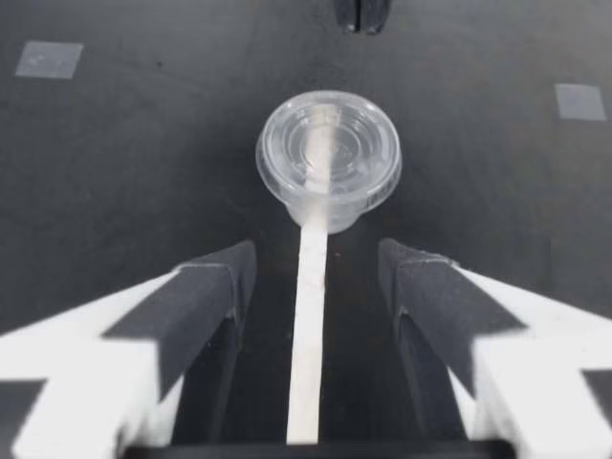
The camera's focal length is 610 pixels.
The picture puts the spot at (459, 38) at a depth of 26.2 centimetres.
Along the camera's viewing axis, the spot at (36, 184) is 21.4 centimetres out.
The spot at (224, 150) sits 22.6 centimetres from the camera.
